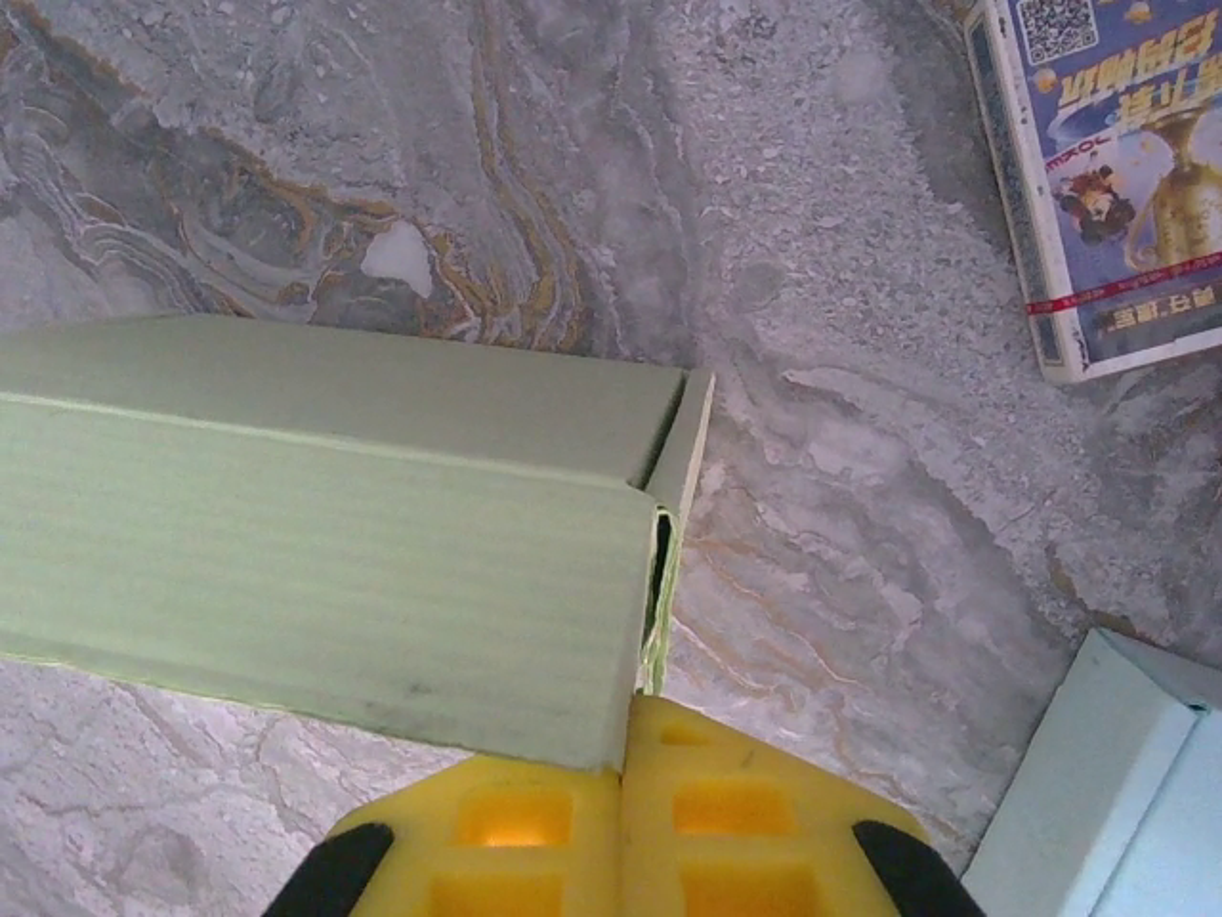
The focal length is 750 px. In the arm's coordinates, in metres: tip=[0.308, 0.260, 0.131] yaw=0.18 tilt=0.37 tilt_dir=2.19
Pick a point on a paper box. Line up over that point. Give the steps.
Paper box: at (1104, 830)
Where the gripper would land: (687, 544)
Offset right in the picture ≈ 0.092 m
Offset up in the picture ≈ -0.052 m
Picture right, in the arm's axes = (cos(yaw), sin(yaw)) = (cos(0.18), sin(0.18)) = (0.984, 0.179)
Picture up, in the arm's axes = (-sin(yaw), cos(yaw)) = (-0.179, 0.984)
Move = offset right * picture right + offset up * picture up = 0.092 * (0.984, 0.179) + (-0.052) * (-0.179, 0.984) = (0.100, -0.035) m
New position = tip + move = (0.308, 0.260) + (0.100, -0.035) = (0.408, 0.225) m
Distance to move = sqrt(0.100^2 + (-0.035)^2) = 0.106 m
Lined up to begin with (within 0.02 m)? 0.106 >= 0.02, so no
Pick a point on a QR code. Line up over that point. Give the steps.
QR code: at (1062, 37)
Where the gripper would land: (687, 544)
Offset right in the picture ≈ 0.083 m
Offset up in the picture ≈ 0.116 m
Picture right, in the arm's axes = (cos(yaw), sin(yaw)) = (cos(0.18), sin(0.18)) = (0.984, 0.179)
Picture up, in the arm's axes = (-sin(yaw), cos(yaw)) = (-0.179, 0.984)
Move = offset right * picture right + offset up * picture up = 0.083 * (0.984, 0.179) + 0.116 * (-0.179, 0.984) = (0.061, 0.129) m
New position = tip + move = (0.308, 0.260) + (0.061, 0.129) = (0.369, 0.389) m
Distance to move = sqrt(0.061^2 + 0.129^2) = 0.143 m
Lined up to begin with (within 0.02 m)? 0.143 >= 0.02, so no
